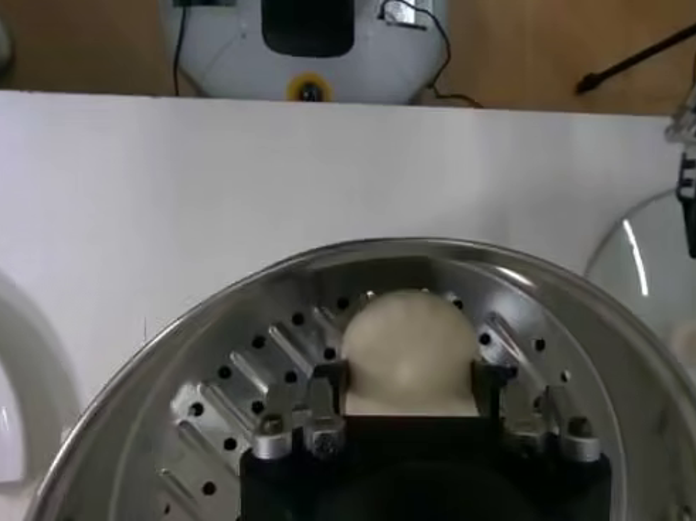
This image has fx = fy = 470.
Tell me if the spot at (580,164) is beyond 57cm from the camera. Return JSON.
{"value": false}
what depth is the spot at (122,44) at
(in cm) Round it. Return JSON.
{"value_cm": 112}
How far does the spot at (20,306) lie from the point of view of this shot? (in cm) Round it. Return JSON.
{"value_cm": 37}
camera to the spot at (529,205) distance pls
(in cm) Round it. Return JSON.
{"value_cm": 43}
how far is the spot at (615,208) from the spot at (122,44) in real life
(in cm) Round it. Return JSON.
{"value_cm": 113}
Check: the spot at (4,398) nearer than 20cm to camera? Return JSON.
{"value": false}
